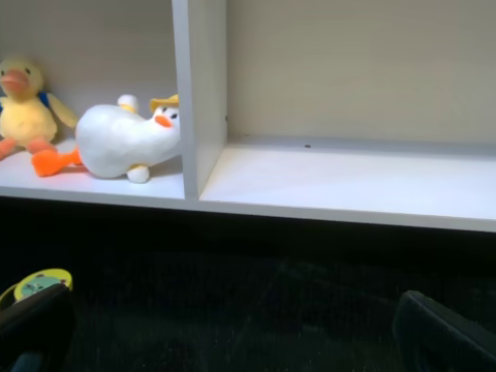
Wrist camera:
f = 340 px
- Is the gap between the fingertips and the white plush duck at column 127, row 143 smaller than 20 inches?
- Yes.
- What's the sideways correction so the jaws line up with the yellow plush duck at column 24, row 107?
- 10.5 inches to the left.
- How much does the wrist need to advance for the fingertips to be even with the yellow plush duck at column 24, row 107?
- 13.3 inches.
